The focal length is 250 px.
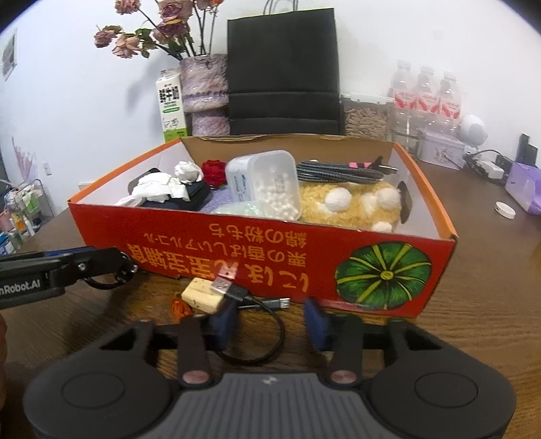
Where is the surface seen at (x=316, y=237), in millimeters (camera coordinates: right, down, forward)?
(24, -3, 136)

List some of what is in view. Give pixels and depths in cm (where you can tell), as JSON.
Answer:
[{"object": "cotton swab tub", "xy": [271, 182], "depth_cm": 20.6}, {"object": "purple pack", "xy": [524, 186]}, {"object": "box", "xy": [237, 243], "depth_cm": 15.5}, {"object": "loose thin black cable", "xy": [267, 302]}, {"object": "cream block", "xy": [201, 297], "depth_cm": 17.4}, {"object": "white lid", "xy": [504, 210]}]

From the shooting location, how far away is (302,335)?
158 millimetres

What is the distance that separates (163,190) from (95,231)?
0.275 ft

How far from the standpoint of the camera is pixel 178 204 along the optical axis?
25.3 centimetres

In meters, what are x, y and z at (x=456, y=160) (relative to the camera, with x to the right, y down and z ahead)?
(0.410, -0.184, 0.422)

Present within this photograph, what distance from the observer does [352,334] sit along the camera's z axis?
0.079 meters

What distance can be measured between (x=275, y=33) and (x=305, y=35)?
0.222ft

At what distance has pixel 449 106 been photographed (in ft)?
1.390

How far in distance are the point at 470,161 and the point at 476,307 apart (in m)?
0.489

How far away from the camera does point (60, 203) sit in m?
1.194

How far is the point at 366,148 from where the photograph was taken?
0.304m

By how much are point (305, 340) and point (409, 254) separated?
0.277 ft

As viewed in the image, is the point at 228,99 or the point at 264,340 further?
the point at 228,99

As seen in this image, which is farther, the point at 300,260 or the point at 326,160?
the point at 326,160

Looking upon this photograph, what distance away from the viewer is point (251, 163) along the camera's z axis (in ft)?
0.650

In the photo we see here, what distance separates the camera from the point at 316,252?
0.469 ft

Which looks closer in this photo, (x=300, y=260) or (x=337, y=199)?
(x=300, y=260)
